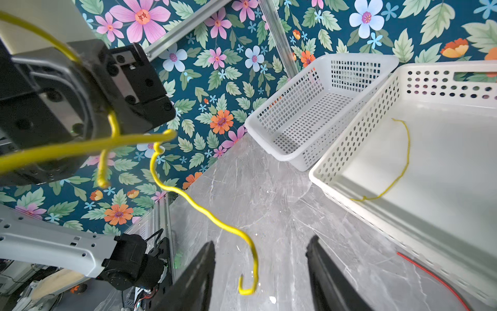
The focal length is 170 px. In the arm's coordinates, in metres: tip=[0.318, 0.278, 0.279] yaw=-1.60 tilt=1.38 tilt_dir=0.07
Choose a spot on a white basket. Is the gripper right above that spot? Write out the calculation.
White basket: pixel (350, 150)
Going straight down, the gripper lands: below the picture
Gap right in the picture ≈ 0.115 m
Gap up in the picture ≈ 0.256 m
Picture right, in the arm's axes = (cos(yaw), sin(yaw)) = (cos(-1.60), sin(-1.60)) = (-0.029, -1.000)
Picture up, in the arm's axes = (-sin(yaw), cos(yaw)) = (1.000, -0.029)
Move = gap right * picture right + gap up * picture up = 0.115 * (-0.029, -1.000) + 0.256 * (1.000, -0.029) = (0.253, -0.122) m
Goal = tip + move = (0.318, 0.278) + (0.253, -0.122) = (0.571, 0.156) m
Distance to move = sqrt(0.253^2 + (-0.122)^2) = 0.281 m
Lined up (within 0.02 m)? 0.281 >= 0.02, so no
